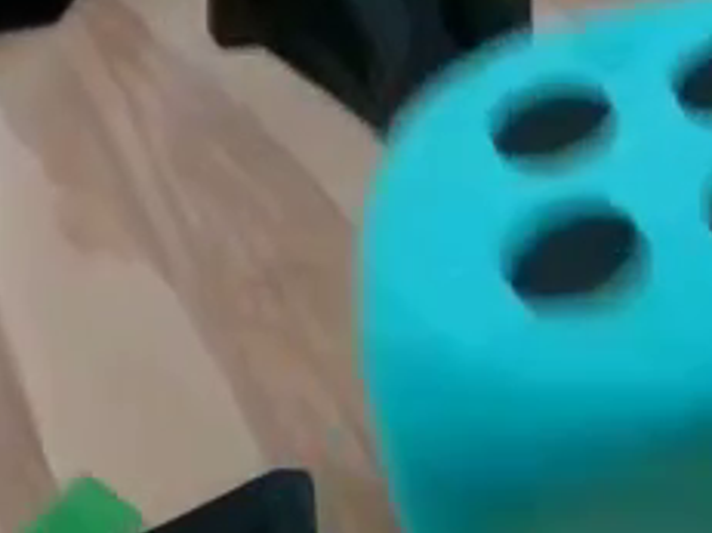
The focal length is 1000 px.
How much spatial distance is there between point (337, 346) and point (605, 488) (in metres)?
0.145

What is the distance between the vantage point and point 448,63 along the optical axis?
0.190 meters

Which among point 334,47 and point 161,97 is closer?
point 334,47

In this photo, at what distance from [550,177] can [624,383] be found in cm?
2.7

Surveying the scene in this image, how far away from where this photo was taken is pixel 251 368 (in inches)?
9.67

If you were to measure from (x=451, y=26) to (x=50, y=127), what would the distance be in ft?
0.652

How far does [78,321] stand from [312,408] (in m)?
0.083

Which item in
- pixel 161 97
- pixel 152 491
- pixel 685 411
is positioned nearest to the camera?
pixel 685 411

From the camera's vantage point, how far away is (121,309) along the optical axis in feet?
0.919

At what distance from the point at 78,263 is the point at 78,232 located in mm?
13

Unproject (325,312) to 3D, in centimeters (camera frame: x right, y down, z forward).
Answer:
(-0.6, 1.1, 25.0)

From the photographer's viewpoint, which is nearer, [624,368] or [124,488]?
[624,368]

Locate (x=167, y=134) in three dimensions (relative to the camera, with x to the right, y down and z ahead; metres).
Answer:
(-0.055, -0.040, 0.332)

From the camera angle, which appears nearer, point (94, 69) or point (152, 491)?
point (152, 491)

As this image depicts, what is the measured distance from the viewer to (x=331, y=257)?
0.262m

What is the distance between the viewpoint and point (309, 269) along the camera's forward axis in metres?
0.263

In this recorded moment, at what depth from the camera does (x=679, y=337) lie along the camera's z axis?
0.307ft

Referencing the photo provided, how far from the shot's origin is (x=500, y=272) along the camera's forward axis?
0.342 ft

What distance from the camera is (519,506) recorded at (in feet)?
0.331

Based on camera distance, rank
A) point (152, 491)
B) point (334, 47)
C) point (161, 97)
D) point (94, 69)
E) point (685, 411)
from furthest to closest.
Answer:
point (94, 69) > point (161, 97) > point (152, 491) > point (334, 47) > point (685, 411)

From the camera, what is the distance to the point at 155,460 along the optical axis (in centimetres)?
23.7

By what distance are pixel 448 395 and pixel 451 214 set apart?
2.1 centimetres

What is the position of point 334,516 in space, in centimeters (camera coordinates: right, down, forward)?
(-0.4, 5.1, 20.7)
